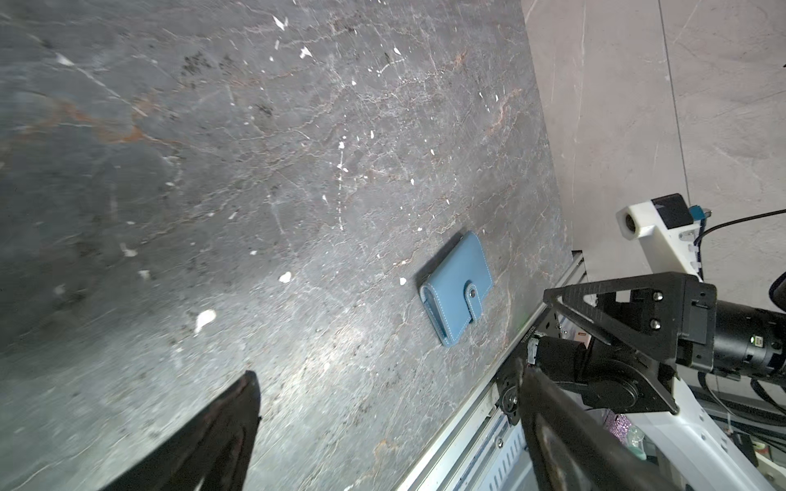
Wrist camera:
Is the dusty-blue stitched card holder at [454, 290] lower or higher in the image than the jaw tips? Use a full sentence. In the image, the dusty-blue stitched card holder at [454, 290] appears higher than the jaw tips.
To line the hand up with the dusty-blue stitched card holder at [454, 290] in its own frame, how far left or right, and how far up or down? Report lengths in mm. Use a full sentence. To line the gripper up with the dusty-blue stitched card holder at [454, 290] in its own frame, it should move 69 mm to the right and 94 mm down.
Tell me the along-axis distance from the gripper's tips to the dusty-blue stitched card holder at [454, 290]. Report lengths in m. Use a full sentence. In the gripper's forward direction, the gap from the tips to the dusty-blue stitched card holder at [454, 290] measures 0.173 m.
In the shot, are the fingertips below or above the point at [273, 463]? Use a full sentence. The fingertips appear above the point at [273, 463] in the shot.
